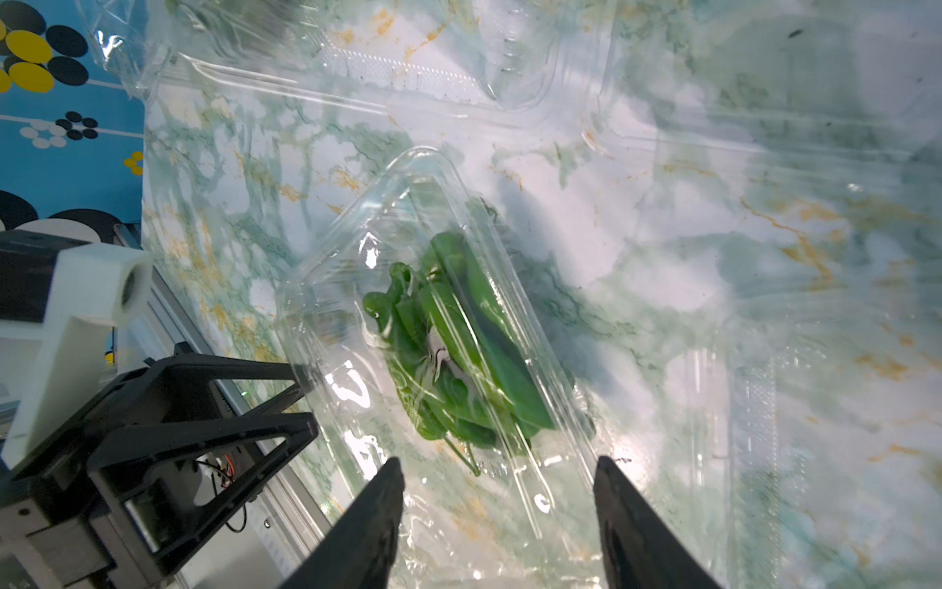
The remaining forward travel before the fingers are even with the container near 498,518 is 61 millimeters.
